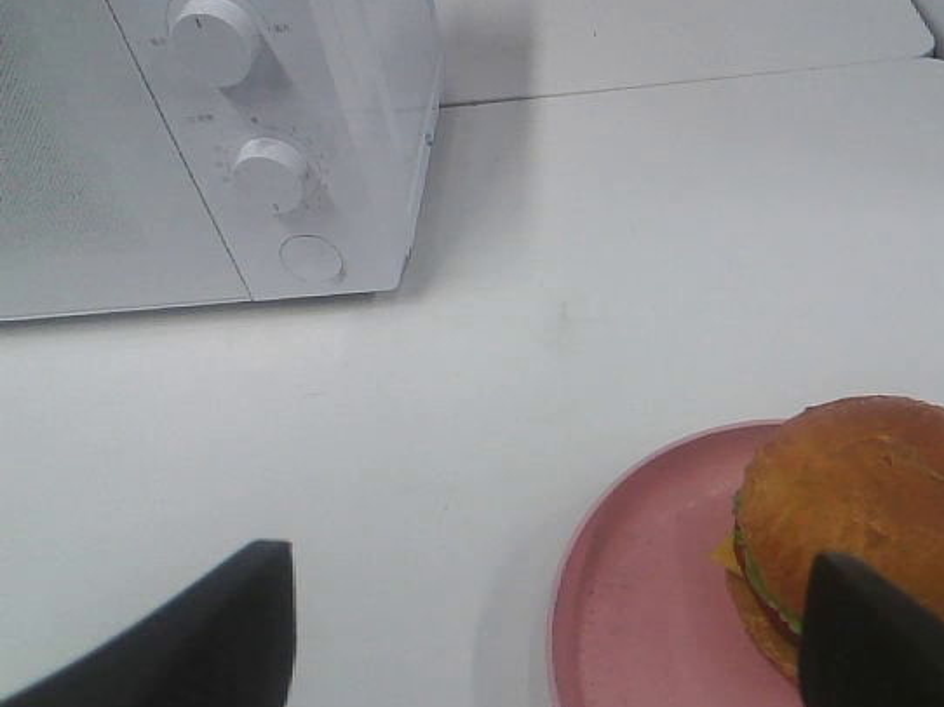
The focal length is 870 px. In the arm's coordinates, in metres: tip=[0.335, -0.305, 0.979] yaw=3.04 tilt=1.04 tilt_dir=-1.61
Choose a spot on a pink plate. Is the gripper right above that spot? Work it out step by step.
Pink plate: at (634, 673)
Spot straight below the gripper: below the picture
Gap right in the picture ≈ 0.010 m
Gap up in the picture ≈ 0.078 m
Picture right, in the arm's axes = (cos(yaw), sin(yaw)) = (cos(3.04), sin(3.04)) = (-0.995, 0.101)
Picture up, in the arm's axes = (-sin(yaw), cos(yaw)) = (-0.101, -0.995)
Move = gap right × picture right + gap up × picture up = 0.010 × (-0.995, 0.101) + 0.078 × (-0.101, -0.995) = (-0.018, -0.077) m
New position = tip + move = (0.335, -0.305) + (-0.018, -0.077) = (0.317, -0.382) m
Distance to move = √((-0.018)² + (-0.077)²) = 0.079 m
Lined up (within 0.02 m)? 0.079 ≥ 0.02, so no
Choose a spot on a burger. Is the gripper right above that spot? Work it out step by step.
Burger: at (880, 511)
Spot straight below the gripper: below the picture
Gap right in the picture ≈ 0.094 m
Gap up in the picture ≈ 0.095 m
Picture right, in the arm's axes = (cos(yaw), sin(yaw)) = (cos(3.04), sin(3.04)) = (-0.995, 0.101)
Picture up, in the arm's axes = (-sin(yaw), cos(yaw)) = (-0.101, -0.995)
Move = gap right × picture right + gap up × picture up = 0.094 × (-0.995, 0.101) + 0.095 × (-0.101, -0.995) = (-0.103, -0.085) m
New position = tip + move = (0.335, -0.305) + (-0.103, -0.085) = (0.232, -0.390) m
Distance to move = √((-0.103)² + (-0.085)²) = 0.134 m
Lined up (within 0.02 m)? 0.134 ≥ 0.02, so no
